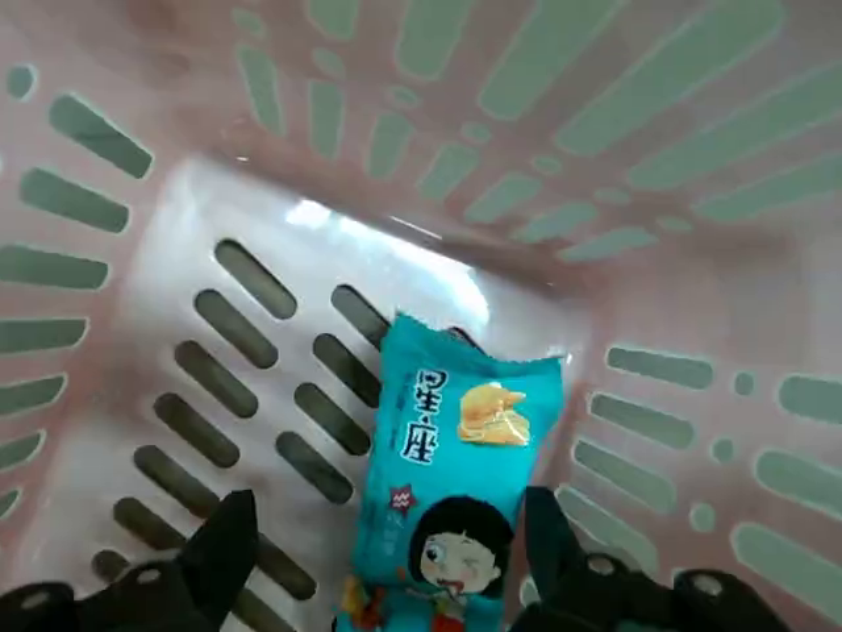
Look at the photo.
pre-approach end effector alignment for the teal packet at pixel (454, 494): 1.8 centimetres to the right; 0.1 centimetres up
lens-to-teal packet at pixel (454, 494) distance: 15.6 centimetres
